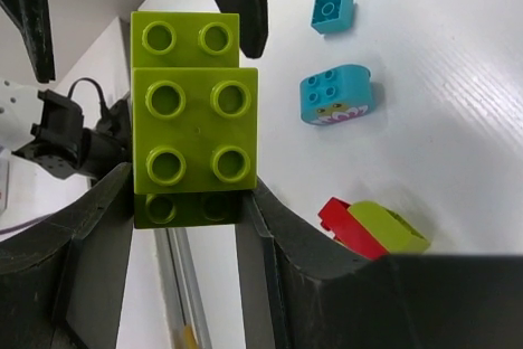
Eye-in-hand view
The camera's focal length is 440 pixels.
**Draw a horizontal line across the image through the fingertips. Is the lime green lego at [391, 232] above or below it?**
below

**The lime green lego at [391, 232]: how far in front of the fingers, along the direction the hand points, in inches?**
about 1.9 in

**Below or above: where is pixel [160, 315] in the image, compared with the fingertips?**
below

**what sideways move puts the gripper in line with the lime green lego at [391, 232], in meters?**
0.133 m right

